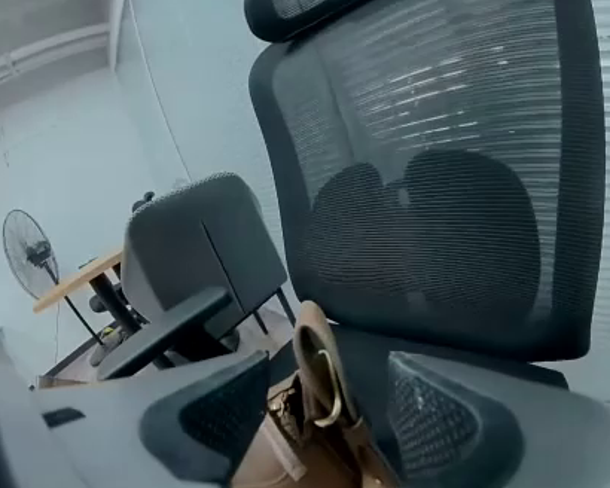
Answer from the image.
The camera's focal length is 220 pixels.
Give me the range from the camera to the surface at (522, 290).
Approximately 18.1 cm.
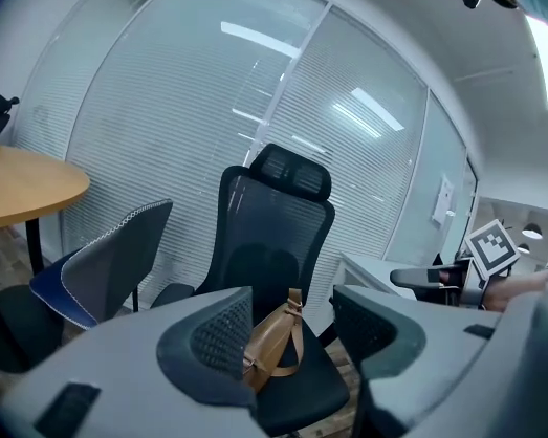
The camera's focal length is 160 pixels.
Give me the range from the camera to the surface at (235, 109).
Approximately 62.9 cm.
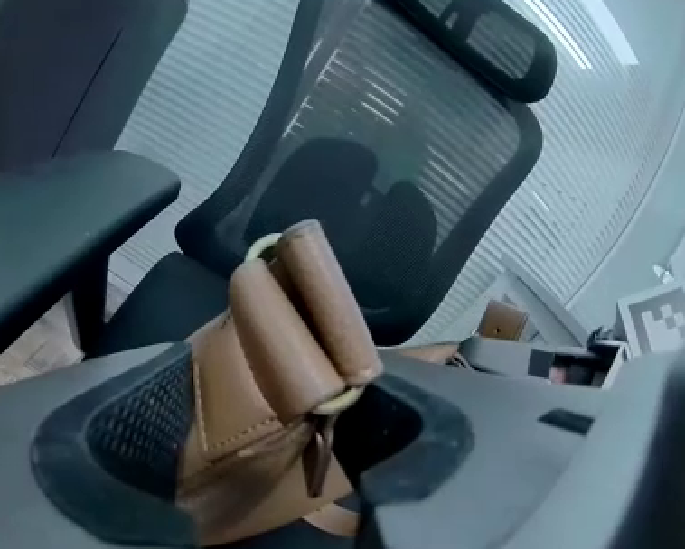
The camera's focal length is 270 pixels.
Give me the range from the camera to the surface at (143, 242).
Approximately 60.5 cm.
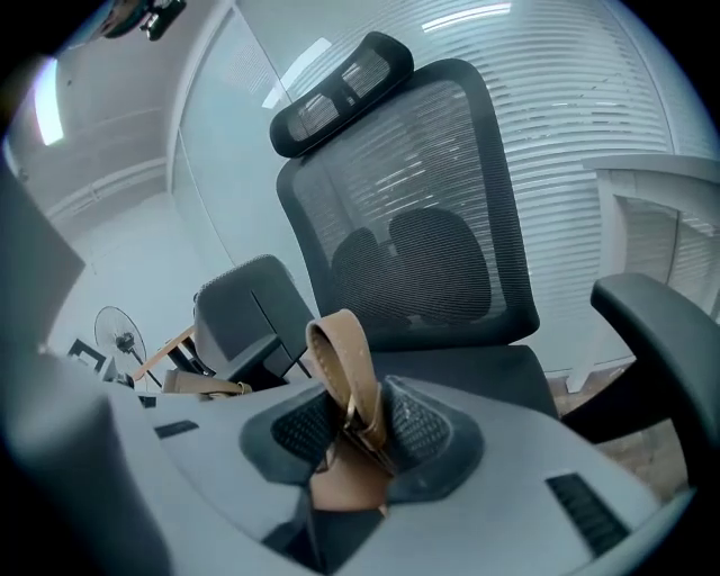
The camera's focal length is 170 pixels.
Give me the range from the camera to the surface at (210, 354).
Approximately 38.5 cm.
